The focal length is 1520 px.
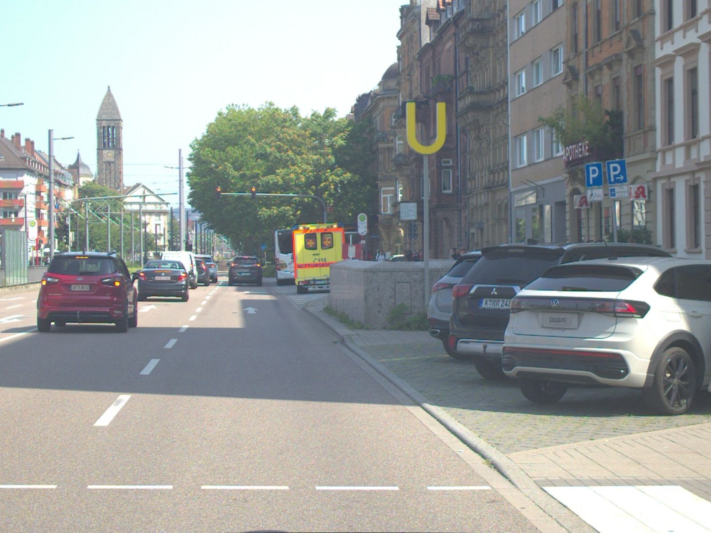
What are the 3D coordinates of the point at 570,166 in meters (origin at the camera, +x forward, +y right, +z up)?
(65.26, 9.21, 4.25)

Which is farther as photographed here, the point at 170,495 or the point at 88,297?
the point at 88,297

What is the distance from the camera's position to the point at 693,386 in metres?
14.2

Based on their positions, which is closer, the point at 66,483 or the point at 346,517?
the point at 346,517

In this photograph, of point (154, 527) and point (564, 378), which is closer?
point (154, 527)

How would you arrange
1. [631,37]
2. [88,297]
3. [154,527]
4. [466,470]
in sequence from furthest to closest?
1. [631,37]
2. [88,297]
3. [466,470]
4. [154,527]

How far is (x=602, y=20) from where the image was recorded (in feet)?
193

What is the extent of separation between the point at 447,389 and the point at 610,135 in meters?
37.9

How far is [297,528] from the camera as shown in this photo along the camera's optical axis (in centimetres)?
829

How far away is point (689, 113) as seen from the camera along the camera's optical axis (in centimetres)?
4743

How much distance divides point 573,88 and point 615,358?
5129cm

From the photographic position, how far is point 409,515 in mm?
8814

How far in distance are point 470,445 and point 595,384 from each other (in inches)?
98.3

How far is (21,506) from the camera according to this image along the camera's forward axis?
8.88 metres

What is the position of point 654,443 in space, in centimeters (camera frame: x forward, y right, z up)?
(1218, 239, -140)

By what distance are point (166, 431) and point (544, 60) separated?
59606 mm

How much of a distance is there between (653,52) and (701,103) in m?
5.64

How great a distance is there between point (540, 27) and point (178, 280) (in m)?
28.3

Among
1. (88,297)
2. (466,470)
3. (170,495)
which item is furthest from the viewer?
(88,297)

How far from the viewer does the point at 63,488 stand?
374 inches

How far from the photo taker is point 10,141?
68721mm

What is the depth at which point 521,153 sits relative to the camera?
78195 mm

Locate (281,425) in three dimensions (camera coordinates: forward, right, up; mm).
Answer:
(13215, -645, -1370)
